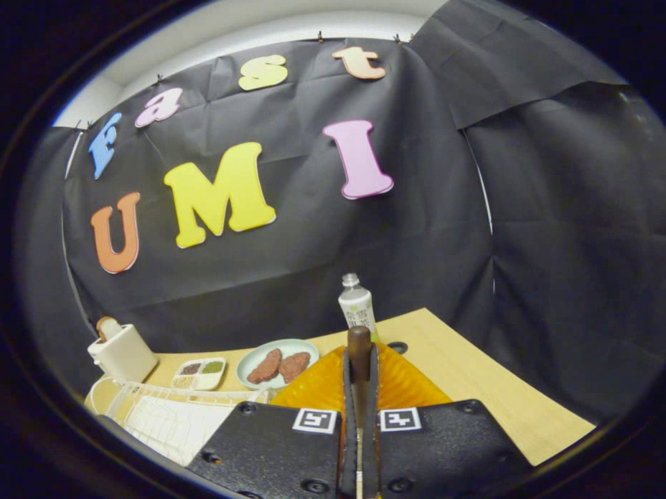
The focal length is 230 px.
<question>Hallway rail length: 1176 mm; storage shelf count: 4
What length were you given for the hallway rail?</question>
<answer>1176 mm</answer>
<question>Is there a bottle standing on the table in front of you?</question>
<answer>Yes, a bottle is standing on the table.</answer>
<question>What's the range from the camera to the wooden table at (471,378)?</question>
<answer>0.268 meters</answer>
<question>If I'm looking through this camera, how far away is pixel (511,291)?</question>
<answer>0.656 meters</answer>
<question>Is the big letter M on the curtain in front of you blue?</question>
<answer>No, the letter M is yellow.</answer>
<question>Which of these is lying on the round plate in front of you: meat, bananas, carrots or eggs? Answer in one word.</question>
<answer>Meat</answer>
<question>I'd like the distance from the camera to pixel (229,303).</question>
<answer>0.659 meters</answer>
